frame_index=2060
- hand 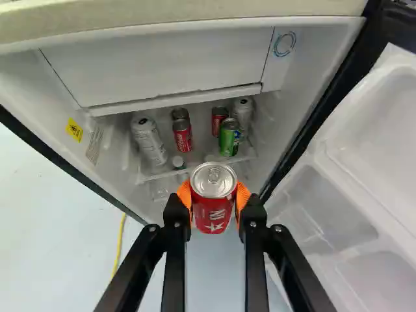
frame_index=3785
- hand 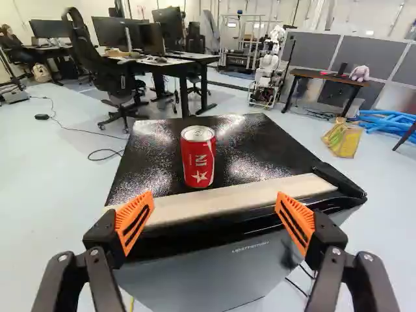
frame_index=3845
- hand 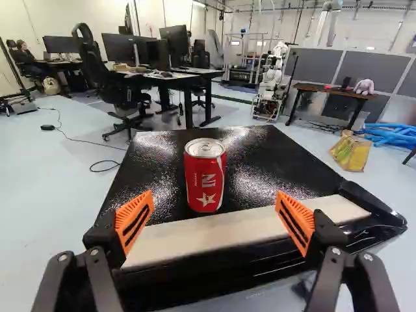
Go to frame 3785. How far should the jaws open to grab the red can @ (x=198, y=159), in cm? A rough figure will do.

6 centimetres

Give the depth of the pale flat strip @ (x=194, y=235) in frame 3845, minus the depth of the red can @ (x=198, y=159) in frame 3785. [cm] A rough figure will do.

-5 centimetres

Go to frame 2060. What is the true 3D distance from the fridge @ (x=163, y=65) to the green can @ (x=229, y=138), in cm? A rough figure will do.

26 centimetres

